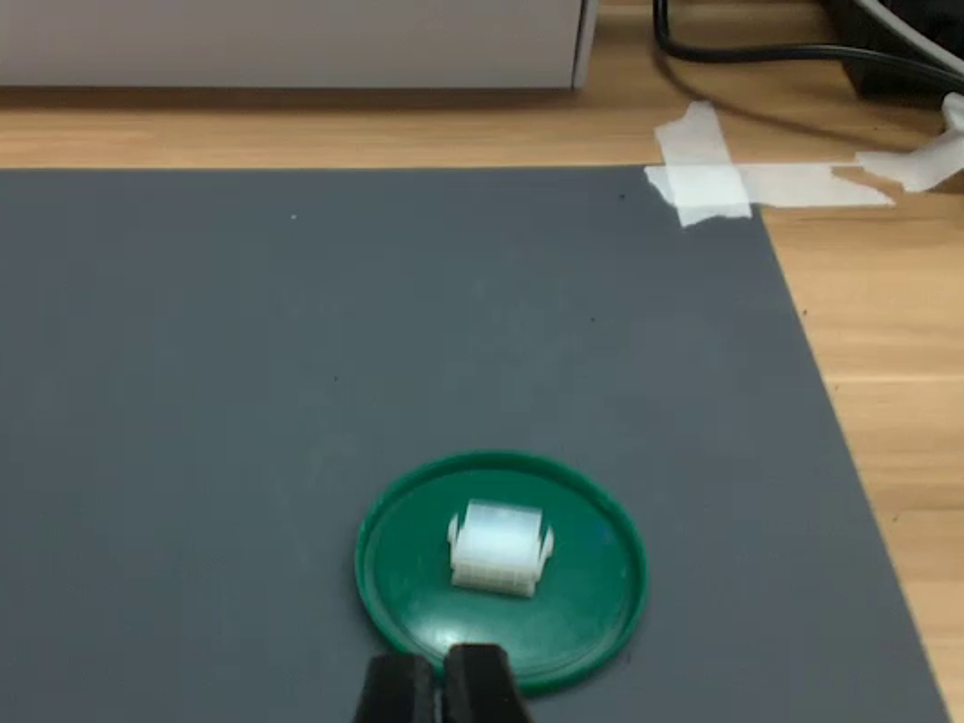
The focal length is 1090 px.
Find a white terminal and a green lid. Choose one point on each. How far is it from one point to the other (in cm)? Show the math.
White terminal: at (498, 548), depth ≈ 32.2 cm
Green lid: at (592, 597), depth ≈ 32.4 cm
Gap in the image plane ≈ 3.2 cm
Depth gap = 32.4 - 32.2 = 0.2 cm
Straight-line distance = √(gap in the image plane² + depth gap²) = √(3.2² + 0.2²) = 3.2 cm
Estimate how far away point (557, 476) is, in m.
0.348
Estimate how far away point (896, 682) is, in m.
0.301
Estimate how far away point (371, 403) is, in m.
0.393
